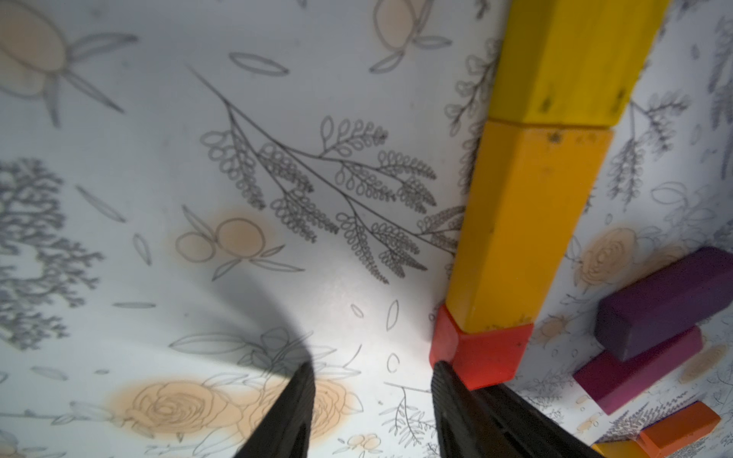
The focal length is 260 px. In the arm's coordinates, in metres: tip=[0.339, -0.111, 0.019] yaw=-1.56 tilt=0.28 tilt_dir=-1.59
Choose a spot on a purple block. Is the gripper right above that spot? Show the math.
Purple block: at (666, 302)
Going straight down, the gripper lands at: (366, 360)
Gap right in the picture ≈ 0.129 m
Gap up in the picture ≈ 0.010 m
Picture right, in the arm's axes = (cos(yaw), sin(yaw)) = (cos(-1.56), sin(-1.56)) = (0.011, -1.000)
Picture up, in the arm's axes = (-sin(yaw), cos(yaw)) = (1.000, 0.011)
Move = gap right · picture right + gap up · picture up = 0.129 · (0.011, -1.000) + 0.010 · (1.000, 0.011) = (0.011, -0.129) m
Target = tip + move = (0.339, -0.111) + (0.011, -0.129) = (0.350, -0.240) m
Length of the move = √(0.011² + (-0.129)²) = 0.129 m
Lined up (within 0.02 m)? 0.129 ≥ 0.02, so no
